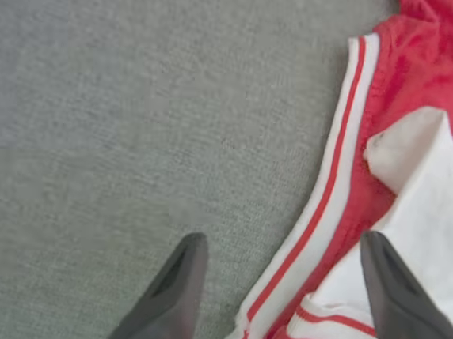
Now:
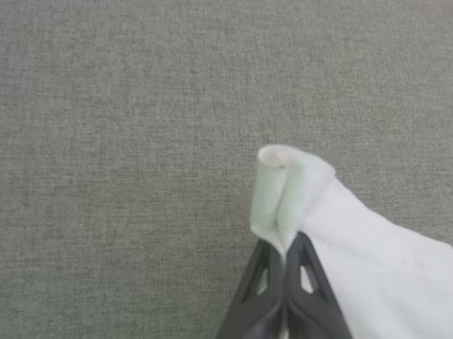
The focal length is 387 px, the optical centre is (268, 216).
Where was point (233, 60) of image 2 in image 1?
out of view
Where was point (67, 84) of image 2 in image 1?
out of view
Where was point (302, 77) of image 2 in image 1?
out of view
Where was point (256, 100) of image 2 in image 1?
out of view
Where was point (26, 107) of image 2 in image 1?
out of view
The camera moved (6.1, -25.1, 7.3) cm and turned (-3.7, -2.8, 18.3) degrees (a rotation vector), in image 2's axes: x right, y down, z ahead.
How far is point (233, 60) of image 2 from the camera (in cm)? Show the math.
Match in image 1: out of view, so can't triangulate
Depth by eye ≈ 16.4 cm
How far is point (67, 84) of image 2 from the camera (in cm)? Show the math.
Match in image 1: out of view, so can't triangulate
Depth by eye ≈ 14.6 cm
